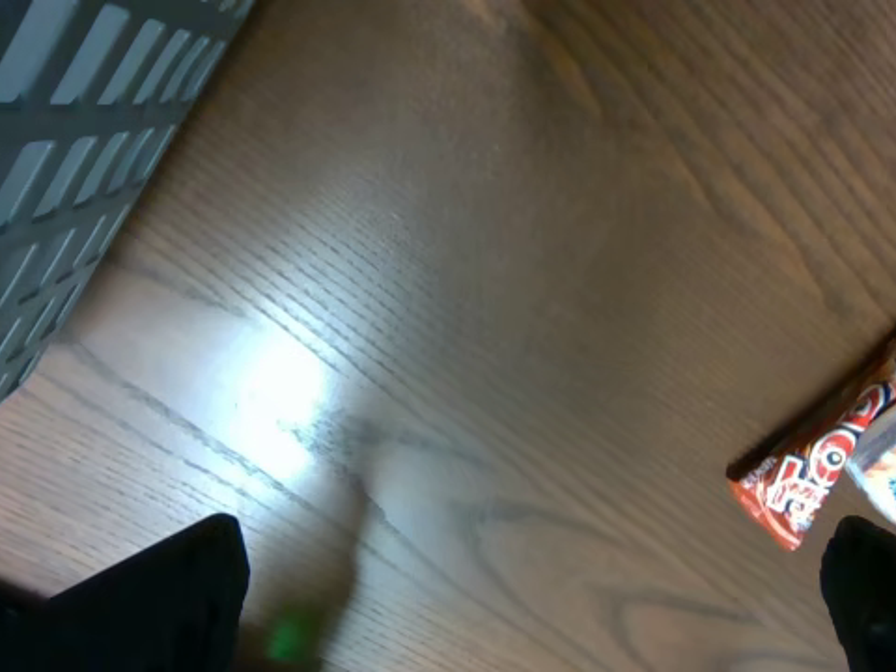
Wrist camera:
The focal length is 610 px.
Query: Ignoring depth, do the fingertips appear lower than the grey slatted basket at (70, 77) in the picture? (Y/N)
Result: Y.
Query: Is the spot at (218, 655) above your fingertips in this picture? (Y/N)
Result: N.
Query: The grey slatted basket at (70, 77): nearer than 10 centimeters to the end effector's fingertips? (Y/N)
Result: N.
